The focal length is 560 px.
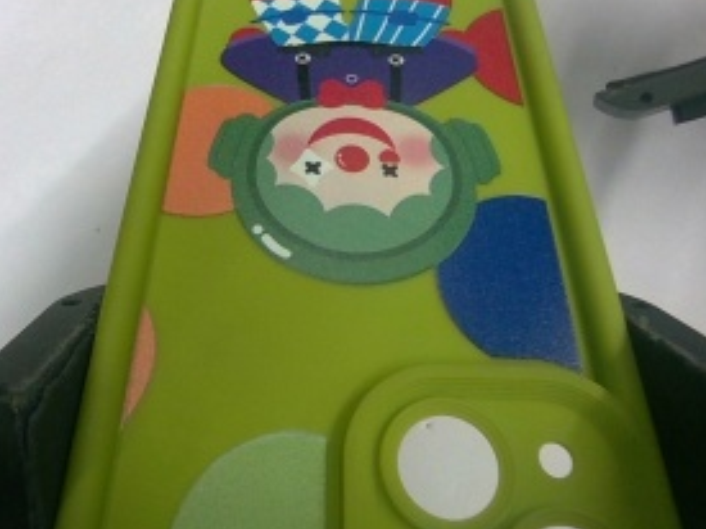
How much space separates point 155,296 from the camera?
0.076m

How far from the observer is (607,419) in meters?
0.072

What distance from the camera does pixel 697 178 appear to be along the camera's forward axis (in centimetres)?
24.1

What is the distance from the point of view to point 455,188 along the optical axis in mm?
87

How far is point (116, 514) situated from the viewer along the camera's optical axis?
0.207ft

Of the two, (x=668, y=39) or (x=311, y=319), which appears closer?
(x=311, y=319)

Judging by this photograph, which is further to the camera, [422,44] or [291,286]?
[422,44]

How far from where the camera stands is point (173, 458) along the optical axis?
0.066 meters

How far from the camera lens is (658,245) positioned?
22.3 cm

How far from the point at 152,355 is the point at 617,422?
0.060 metres

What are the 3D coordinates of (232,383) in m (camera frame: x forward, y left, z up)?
(0.071, 0.016, -0.016)

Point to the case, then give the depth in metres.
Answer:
(355, 291), 0.078 metres

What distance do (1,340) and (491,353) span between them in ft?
0.502

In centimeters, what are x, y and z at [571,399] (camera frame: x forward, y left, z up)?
(7.3, -2.7, -1.7)

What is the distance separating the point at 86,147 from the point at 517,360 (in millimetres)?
178

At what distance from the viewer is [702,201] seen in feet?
0.774

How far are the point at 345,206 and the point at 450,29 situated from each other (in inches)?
1.71

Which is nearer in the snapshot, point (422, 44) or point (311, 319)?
point (311, 319)
